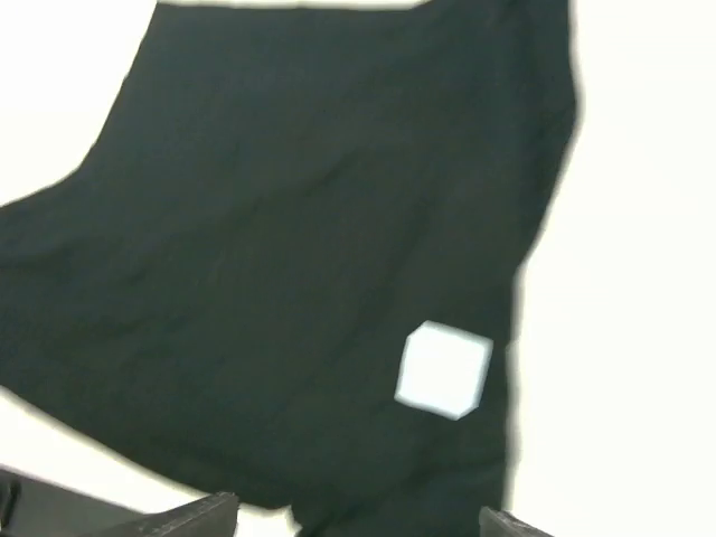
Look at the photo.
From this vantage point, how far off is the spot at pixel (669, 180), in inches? approx. 12.3 inches
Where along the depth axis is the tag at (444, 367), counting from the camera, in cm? approx. 32.1 centimeters
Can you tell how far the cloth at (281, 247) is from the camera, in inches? approx. 14.7 inches
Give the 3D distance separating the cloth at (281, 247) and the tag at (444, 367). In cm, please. approx. 16.5 centimeters
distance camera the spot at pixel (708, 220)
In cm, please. approx. 30.1 centimeters
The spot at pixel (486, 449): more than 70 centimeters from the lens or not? no
